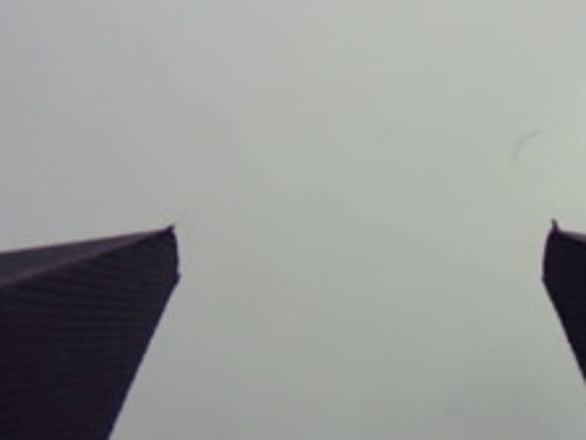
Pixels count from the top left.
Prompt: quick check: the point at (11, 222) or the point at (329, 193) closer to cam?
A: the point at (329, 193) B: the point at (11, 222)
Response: A

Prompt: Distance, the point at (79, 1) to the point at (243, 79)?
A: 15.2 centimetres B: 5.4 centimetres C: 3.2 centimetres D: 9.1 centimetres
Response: A

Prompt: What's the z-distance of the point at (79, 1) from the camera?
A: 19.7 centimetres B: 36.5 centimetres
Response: B

